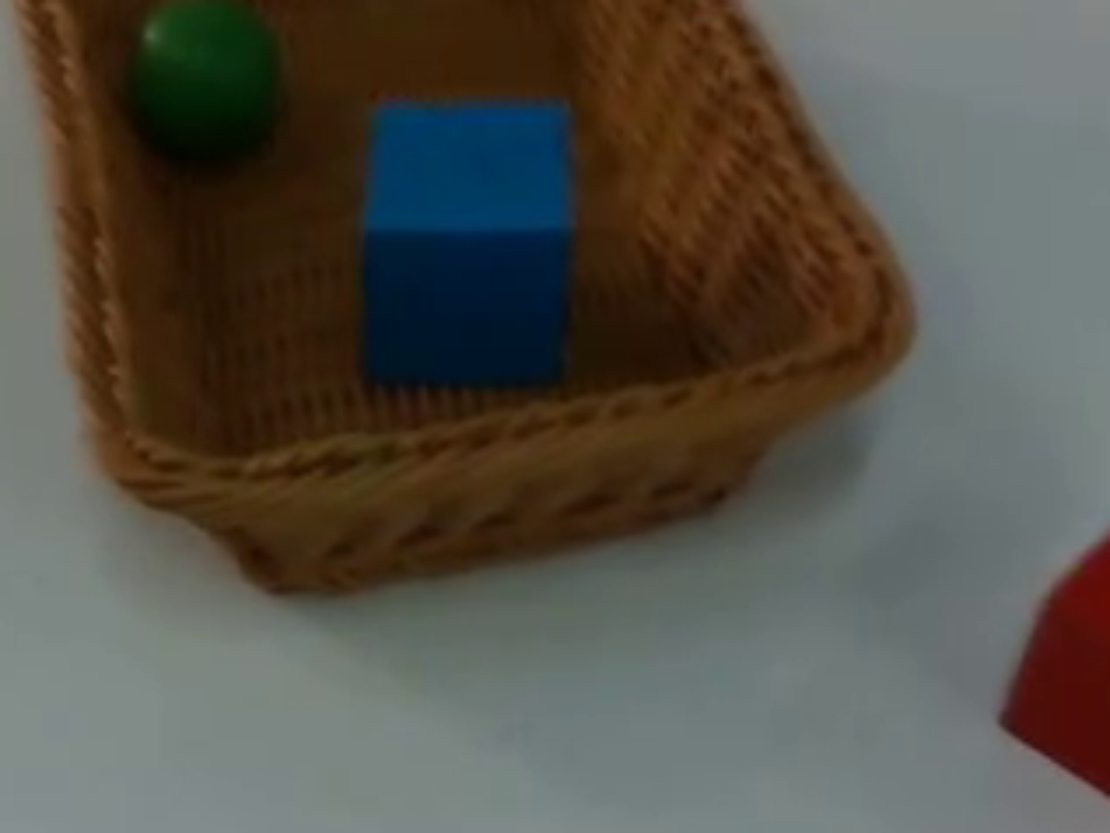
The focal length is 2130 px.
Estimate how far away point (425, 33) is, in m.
0.655
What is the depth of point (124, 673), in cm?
51.0
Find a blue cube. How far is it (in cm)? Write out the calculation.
Location: (470, 194)
Edge pixels: (469, 103), (469, 386)
Size in the image = 386 - 103 = 283 px
Real size ≈ 7.1 cm
Depth = focal length × real size / size in the image = 2130 × 7.1 / 283 = 53.4 cm
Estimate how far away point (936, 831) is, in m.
0.476
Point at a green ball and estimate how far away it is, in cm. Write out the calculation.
Location: (204, 68)
Edge pixels: (131, 77), (278, 77)
Size in the image = 278 - 131 = 147 px
Real size ≈ 4.1 cm
Depth = focal length × real size / size in the image = 2130 × 4.1 / 147 = 59.4 cm
